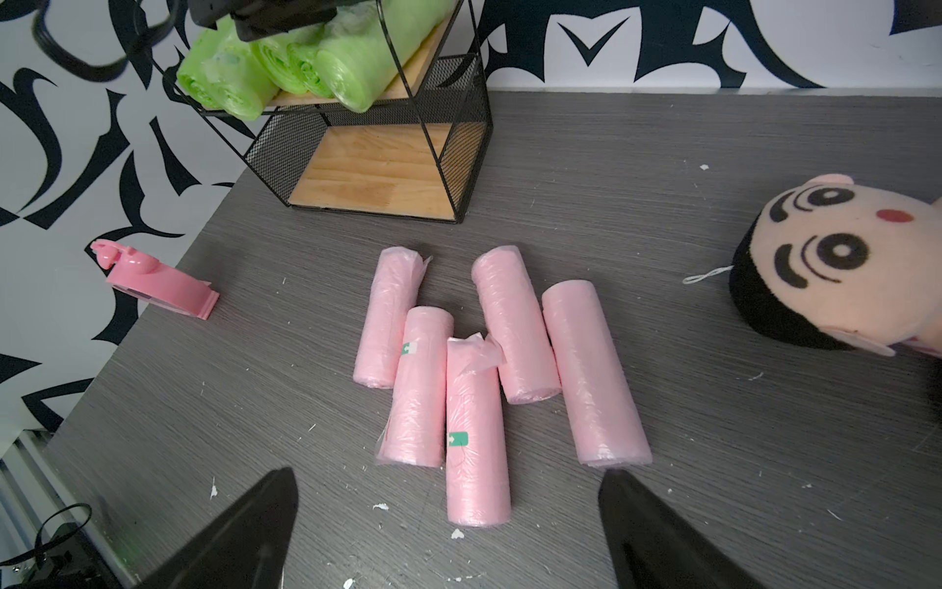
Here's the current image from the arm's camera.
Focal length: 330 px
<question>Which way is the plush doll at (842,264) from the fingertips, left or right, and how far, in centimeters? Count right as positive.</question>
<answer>+23.4</answer>
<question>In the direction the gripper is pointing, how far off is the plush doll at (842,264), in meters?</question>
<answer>0.126</answer>
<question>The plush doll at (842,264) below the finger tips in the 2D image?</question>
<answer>no</answer>
